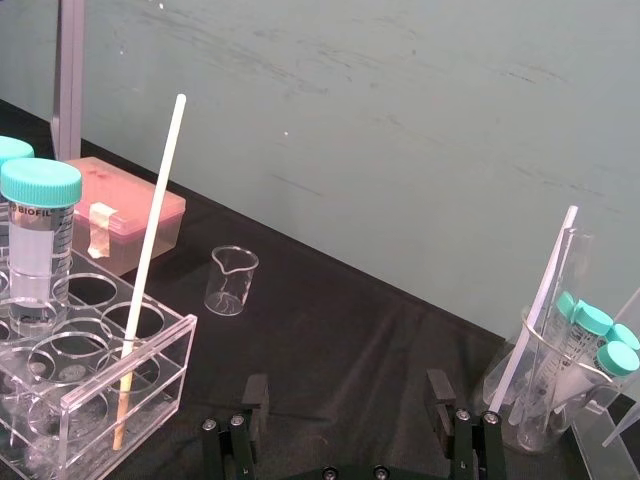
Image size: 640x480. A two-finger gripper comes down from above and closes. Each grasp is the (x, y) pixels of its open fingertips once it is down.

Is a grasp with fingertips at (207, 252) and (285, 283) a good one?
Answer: No

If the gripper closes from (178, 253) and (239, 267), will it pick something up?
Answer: No

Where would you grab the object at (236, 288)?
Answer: [[193, 277], [262, 292]]

